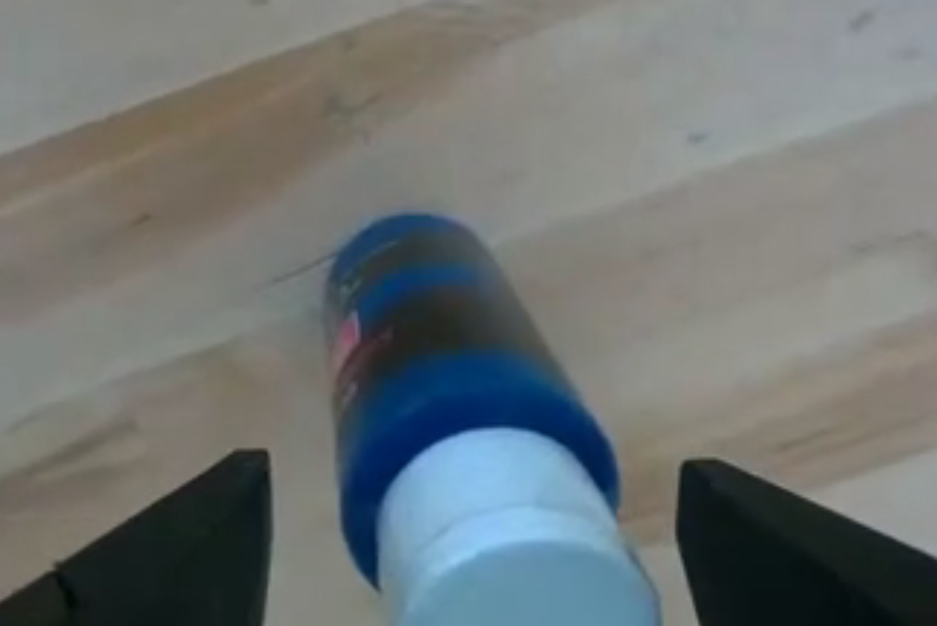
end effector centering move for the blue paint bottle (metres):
left: 0.001; up: 0.008
